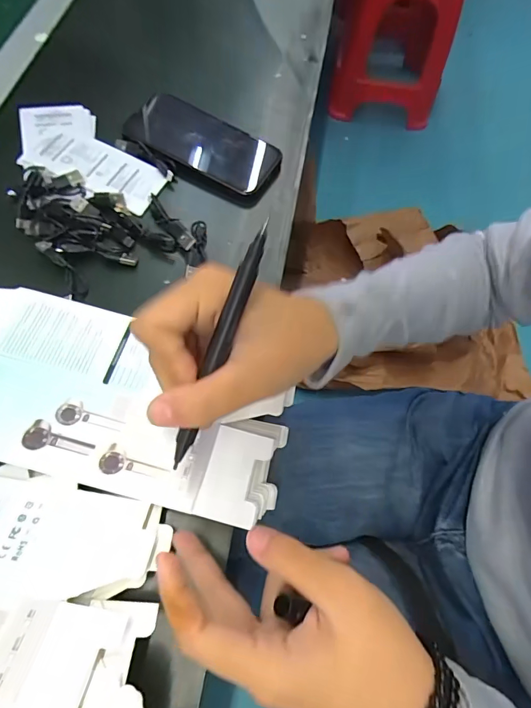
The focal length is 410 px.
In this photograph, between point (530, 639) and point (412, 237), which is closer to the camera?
point (530, 639)

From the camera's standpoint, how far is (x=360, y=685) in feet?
0.586

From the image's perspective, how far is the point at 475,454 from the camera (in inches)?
15.64

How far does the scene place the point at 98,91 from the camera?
658 mm

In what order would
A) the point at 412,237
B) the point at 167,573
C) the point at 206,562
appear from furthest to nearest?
the point at 412,237 > the point at 206,562 > the point at 167,573

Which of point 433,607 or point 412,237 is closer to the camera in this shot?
point 433,607

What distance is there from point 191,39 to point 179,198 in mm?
331

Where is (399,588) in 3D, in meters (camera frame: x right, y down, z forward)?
(0.121, 0.211, 0.373)

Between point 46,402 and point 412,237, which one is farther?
point 412,237

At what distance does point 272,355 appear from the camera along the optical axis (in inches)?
7.77

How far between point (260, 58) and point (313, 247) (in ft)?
2.260

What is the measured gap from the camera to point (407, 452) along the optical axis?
40.7 centimetres

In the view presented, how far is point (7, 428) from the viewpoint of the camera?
0.859 ft

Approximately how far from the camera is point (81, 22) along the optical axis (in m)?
0.583

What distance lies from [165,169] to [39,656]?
1.225 ft

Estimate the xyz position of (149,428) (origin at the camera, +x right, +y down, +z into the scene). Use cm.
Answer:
(-7.5, 4.9, 26.9)

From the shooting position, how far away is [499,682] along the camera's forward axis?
317mm

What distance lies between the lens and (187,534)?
243 mm

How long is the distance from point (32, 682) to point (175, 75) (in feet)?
2.370

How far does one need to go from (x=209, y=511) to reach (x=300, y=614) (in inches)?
3.02

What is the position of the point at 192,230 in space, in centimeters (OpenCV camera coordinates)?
(-6.4, -10.9, 36.4)

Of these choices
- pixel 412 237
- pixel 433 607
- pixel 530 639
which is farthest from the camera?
pixel 412 237

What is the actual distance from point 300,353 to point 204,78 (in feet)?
1.964
